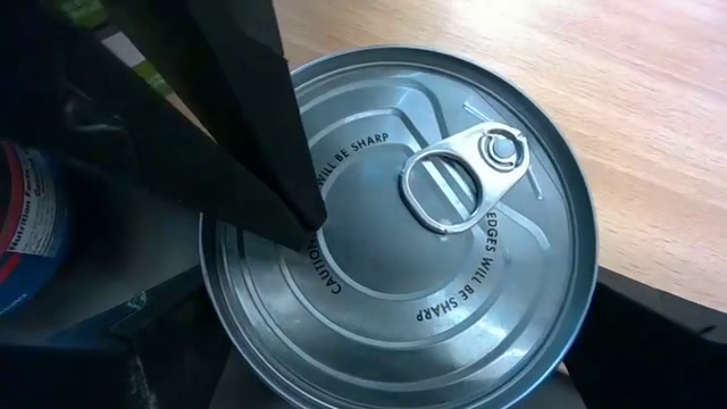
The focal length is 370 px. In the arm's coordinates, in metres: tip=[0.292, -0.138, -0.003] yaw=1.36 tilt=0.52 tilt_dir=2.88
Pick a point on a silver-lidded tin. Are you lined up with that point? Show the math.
Silver-lidded tin: at (420, 314)
Going straight down, the gripper lands at: (398, 268)
Gap right in the picture ~ 0.000 m
Gap up in the picture ~ -0.009 m
Picture right, in the arm's axes = (cos(yaw), sin(yaw)) = (cos(1.36), sin(1.36)) = (0.209, 0.978)
Picture up, in the arm's axes = (-sin(yaw), cos(yaw)) = (-0.978, 0.209)
Move = gap right * picture right + gap up * picture up = 0.000 * (0.209, 0.978) + (-0.009) * (-0.978, 0.209) = (0.009, -0.002) m
Target = tip + move = (0.292, -0.138) + (0.009, -0.002) = (0.301, -0.140) m
Length of the move = sqrt(0.009**2 + (-0.002)**2) = 0.009 m
Lined up (within 0.02 m)? 0.009 < 0.02, so yes
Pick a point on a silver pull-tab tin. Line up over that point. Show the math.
Silver pull-tab tin: at (489, 148)
Going straight down, the gripper lands at: (398, 268)
Gap right in the picture ~ 0.017 m
Gap up in the picture ~ 0.027 m
Picture right, in the arm's axes = (cos(yaw), sin(yaw)) = (cos(1.36), sin(1.36)) = (0.209, 0.978)
Picture up, in the arm's axes = (-sin(yaw), cos(yaw)) = (-0.978, 0.209)
Move = gap right * picture right + gap up * picture up = 0.017 * (0.209, 0.978) + 0.027 * (-0.978, 0.209) = (-0.023, 0.022) m
Target = tip + move = (0.292, -0.138) + (-0.023, 0.022) = (0.269, -0.116) m
Length of the move = sqrt((-0.023)**2 + 0.022**2) = 0.032 m
Already lined up (within 0.02 m)? 0.032 >= 0.02, so no
